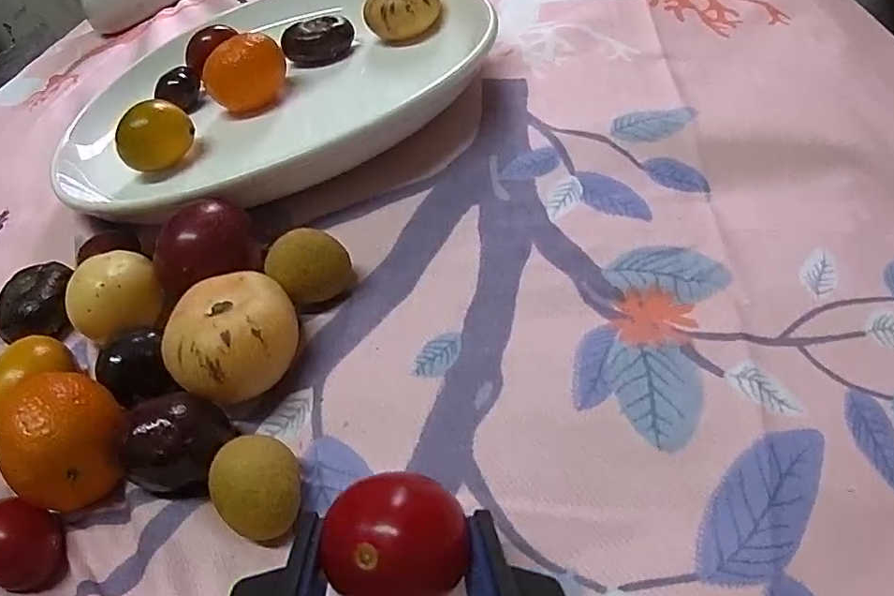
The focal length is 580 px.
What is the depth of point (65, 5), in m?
1.136
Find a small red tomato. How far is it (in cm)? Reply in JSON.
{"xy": [393, 551], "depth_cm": 10.2}
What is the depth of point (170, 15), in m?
0.495
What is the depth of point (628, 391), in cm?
15.0
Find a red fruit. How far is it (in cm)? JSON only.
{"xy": [206, 238], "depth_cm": 18.7}
